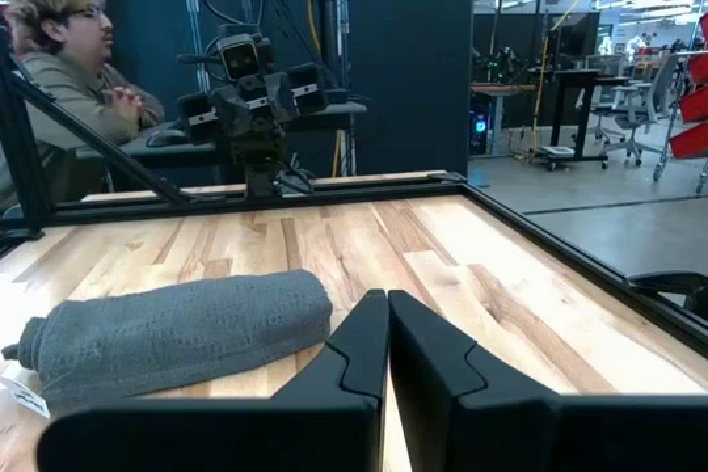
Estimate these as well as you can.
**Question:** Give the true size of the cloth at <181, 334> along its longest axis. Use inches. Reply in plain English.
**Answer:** At its longest, the cloth at <181, 334> measures roughly 9.5 in.

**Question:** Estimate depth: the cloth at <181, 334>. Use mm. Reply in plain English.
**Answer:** In camera coordinates, the cloth at <181, 334> has a depth of 342 mm.

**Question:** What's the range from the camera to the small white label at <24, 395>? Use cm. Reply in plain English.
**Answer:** Along the camera's viewing axis, the small white label at <24, 395> is 32.0 cm out.

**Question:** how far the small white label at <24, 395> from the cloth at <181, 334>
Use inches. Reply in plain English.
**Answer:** Straight-line distance, the small white label at <24, 395> to the cloth at <181, 334>: 4.8 in.

